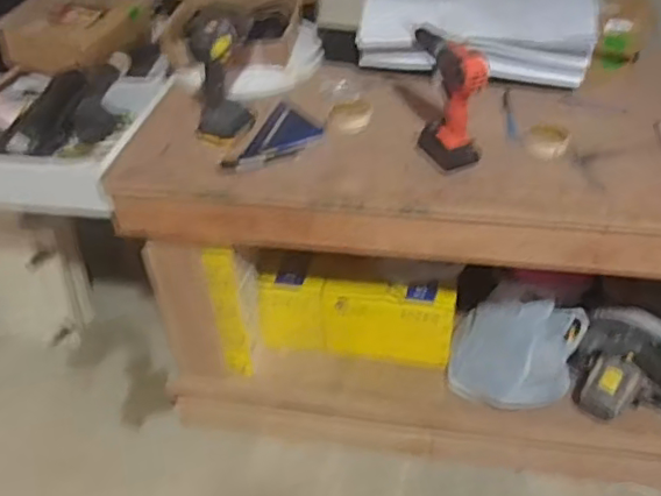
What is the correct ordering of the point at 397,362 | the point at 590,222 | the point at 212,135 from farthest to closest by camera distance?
the point at 397,362, the point at 212,135, the point at 590,222

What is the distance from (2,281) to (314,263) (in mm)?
1005

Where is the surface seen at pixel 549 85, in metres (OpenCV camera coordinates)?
(0.488, -0.361, 1.481)

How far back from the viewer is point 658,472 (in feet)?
5.46

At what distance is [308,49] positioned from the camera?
1.61m

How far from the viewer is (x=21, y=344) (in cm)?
208.2

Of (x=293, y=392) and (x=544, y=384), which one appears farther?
(x=293, y=392)

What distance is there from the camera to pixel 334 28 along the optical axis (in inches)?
61.05

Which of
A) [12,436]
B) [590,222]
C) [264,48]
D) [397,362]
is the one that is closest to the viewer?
[590,222]

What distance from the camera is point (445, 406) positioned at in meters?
1.68

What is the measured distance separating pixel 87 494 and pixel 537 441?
1145 millimetres

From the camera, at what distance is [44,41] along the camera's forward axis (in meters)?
1.59

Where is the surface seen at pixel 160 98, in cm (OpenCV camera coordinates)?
(-38.9, -34.2, 156.7)

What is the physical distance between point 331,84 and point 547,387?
86.6cm

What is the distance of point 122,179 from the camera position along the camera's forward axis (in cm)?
129.9

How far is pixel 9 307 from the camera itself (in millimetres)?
2060

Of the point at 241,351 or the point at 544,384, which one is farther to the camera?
the point at 241,351

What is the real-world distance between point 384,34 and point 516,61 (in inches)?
11.46

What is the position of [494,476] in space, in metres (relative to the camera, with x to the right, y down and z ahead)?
(0.417, 0.584, 1.706)

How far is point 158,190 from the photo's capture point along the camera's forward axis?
1242 millimetres

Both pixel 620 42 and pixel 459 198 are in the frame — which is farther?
pixel 620 42

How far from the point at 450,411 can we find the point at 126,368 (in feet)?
3.36

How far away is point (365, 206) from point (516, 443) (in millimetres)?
821
